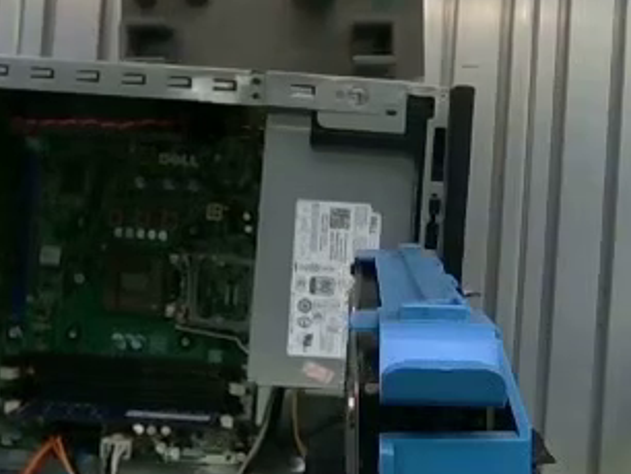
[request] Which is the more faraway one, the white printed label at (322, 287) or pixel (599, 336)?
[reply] Pixel (599, 336), by depth.
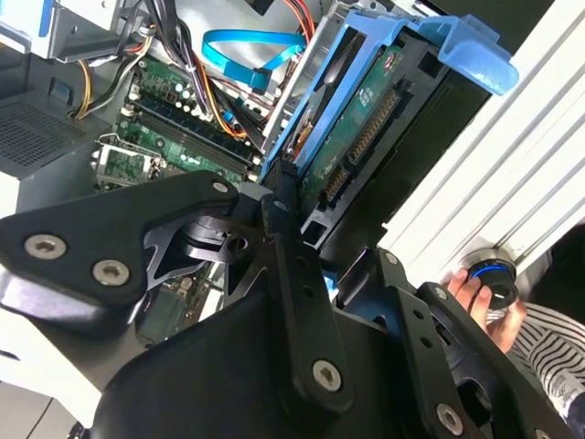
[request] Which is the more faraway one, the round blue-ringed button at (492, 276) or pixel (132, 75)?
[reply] The round blue-ringed button at (492, 276), by depth.
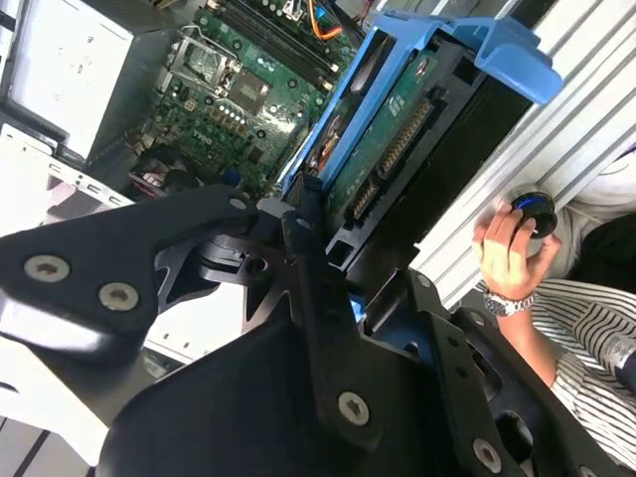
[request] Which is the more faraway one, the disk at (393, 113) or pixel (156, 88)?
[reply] Pixel (156, 88), by depth.
